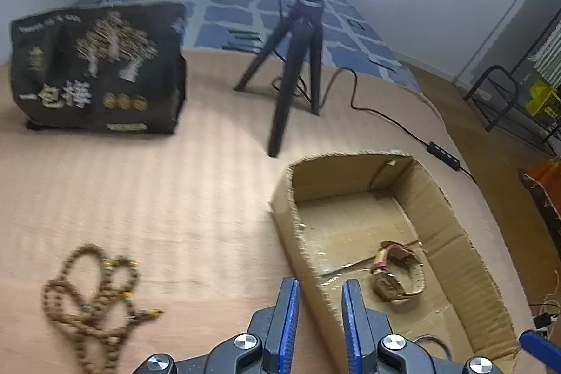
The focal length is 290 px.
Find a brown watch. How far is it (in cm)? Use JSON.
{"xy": [389, 289], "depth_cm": 25.9}
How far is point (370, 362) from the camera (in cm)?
7.5
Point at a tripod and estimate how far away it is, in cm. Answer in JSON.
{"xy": [304, 26], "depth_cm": 25.4}
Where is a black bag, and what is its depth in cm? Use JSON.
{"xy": [92, 69], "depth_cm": 19.8}
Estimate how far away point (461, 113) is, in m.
1.54
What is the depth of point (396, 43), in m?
1.56
